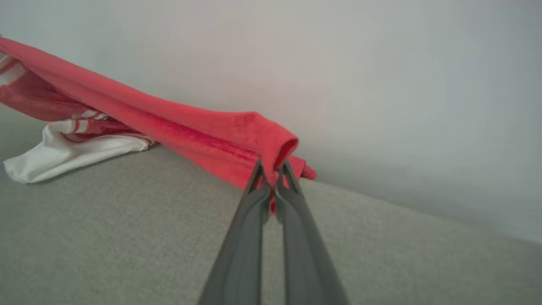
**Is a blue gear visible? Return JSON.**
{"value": false}

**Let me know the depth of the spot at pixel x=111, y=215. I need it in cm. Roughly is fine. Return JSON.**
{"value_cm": 20}

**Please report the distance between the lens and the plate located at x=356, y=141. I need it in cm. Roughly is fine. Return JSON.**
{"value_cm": null}

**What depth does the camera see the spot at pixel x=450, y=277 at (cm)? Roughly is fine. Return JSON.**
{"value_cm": 18}

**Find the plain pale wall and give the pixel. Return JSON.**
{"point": [381, 84]}

